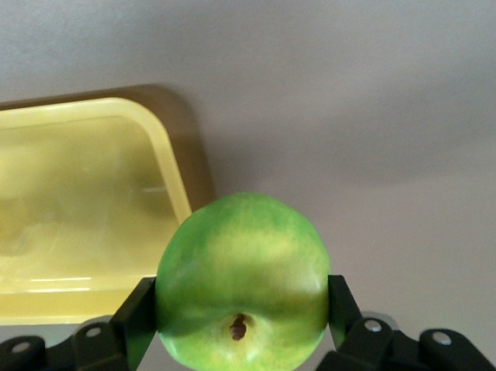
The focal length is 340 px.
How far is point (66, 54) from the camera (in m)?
0.260
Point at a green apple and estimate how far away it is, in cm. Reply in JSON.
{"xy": [244, 269], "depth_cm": 12.7}
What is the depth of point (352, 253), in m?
0.343
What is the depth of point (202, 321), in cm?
12.8
